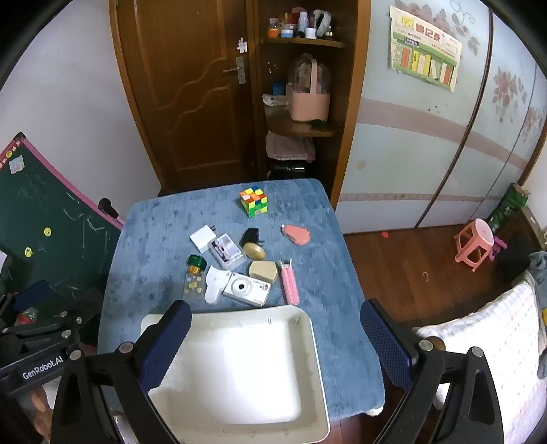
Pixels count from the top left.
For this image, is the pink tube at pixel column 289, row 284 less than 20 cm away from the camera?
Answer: Nope
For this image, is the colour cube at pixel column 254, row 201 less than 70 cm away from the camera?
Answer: Yep
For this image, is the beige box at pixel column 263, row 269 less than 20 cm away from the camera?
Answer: Nope
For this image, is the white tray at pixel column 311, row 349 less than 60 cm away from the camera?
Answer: Yep
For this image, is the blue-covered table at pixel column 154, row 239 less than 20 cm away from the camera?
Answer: Nope
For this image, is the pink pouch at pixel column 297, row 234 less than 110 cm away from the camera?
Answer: Yep
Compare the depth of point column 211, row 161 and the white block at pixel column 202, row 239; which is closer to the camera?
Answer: The white block at pixel column 202, row 239
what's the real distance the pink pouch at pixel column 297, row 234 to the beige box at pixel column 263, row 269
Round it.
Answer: Roughly 13 cm
